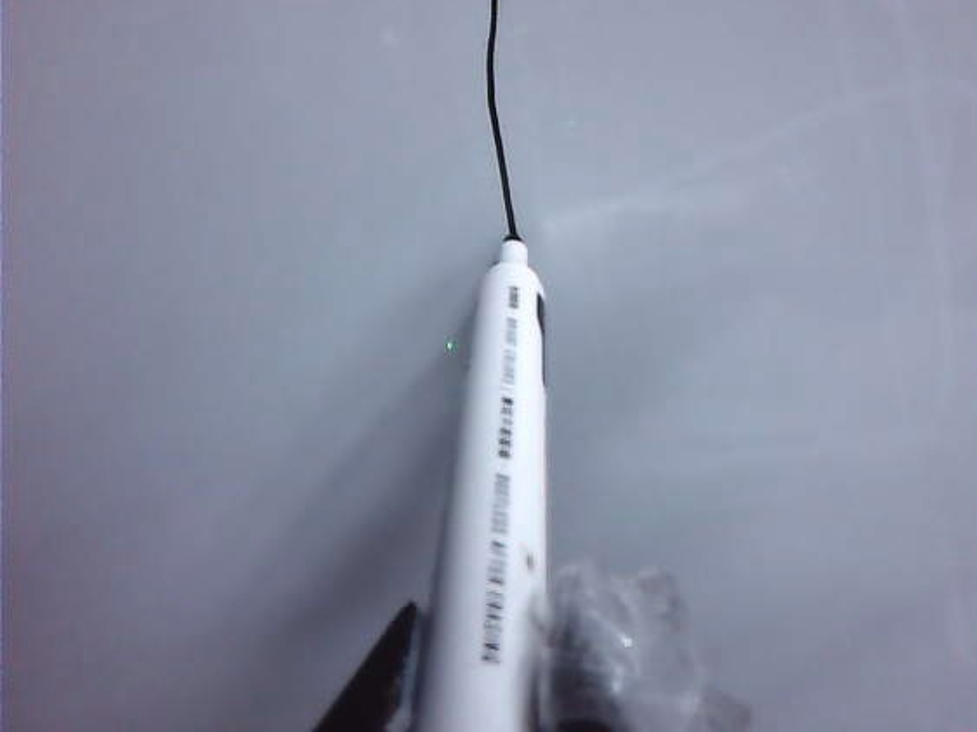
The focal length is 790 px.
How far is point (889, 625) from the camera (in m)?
0.19
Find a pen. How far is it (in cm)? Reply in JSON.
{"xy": [498, 455], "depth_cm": 10.9}
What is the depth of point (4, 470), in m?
0.22
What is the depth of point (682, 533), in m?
0.20
